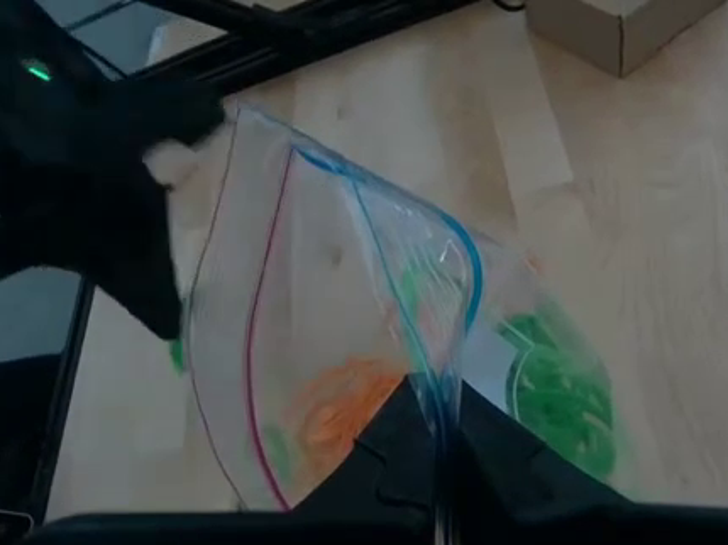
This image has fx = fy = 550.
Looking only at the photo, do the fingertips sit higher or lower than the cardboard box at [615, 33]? The fingertips are lower in the photo.
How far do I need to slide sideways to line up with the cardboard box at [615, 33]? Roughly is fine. 15 centimeters right, more or less.
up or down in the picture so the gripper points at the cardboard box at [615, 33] Direction: up.
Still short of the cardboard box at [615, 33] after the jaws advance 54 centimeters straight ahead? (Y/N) N
